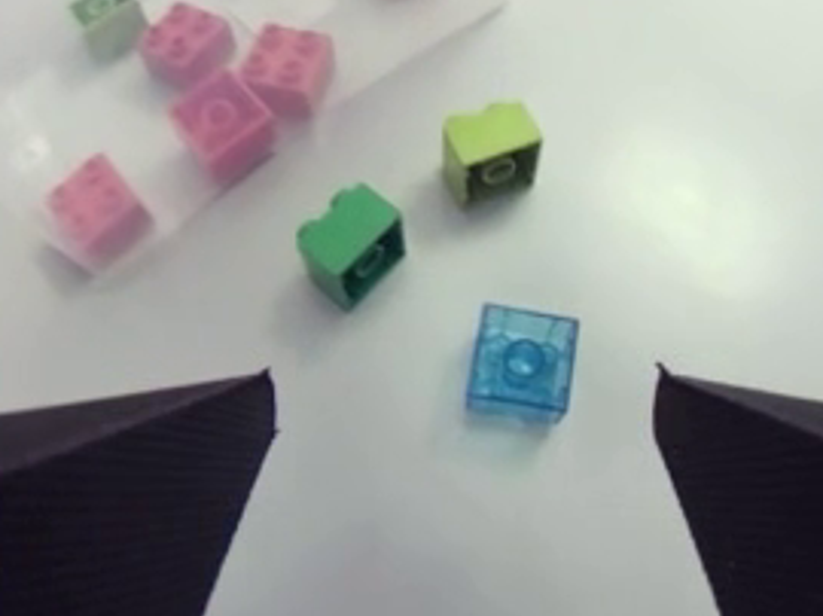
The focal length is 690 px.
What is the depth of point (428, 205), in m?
0.265
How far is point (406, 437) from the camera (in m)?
0.221
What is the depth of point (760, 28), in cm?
32.1
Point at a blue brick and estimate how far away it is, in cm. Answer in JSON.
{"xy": [522, 361], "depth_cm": 21.5}
